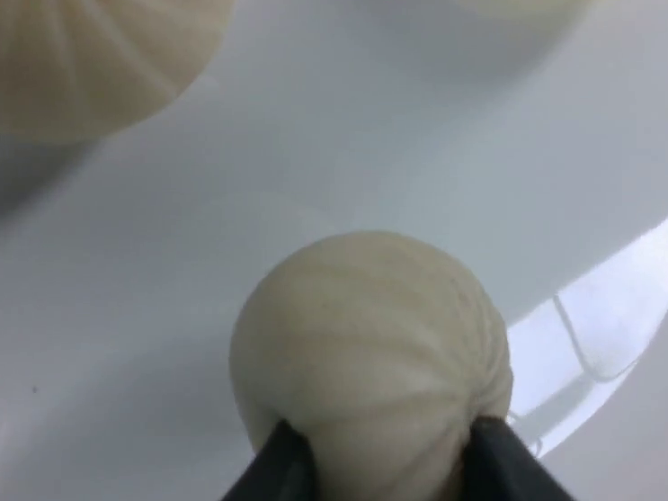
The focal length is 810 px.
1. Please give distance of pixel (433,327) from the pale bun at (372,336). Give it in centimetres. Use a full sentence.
The 3D distance between pixel (433,327) and the pale bun at (372,336) comes to 1cm.
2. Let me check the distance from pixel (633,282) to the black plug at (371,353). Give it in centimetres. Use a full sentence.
I don't see the black plug anywhere in the frame.
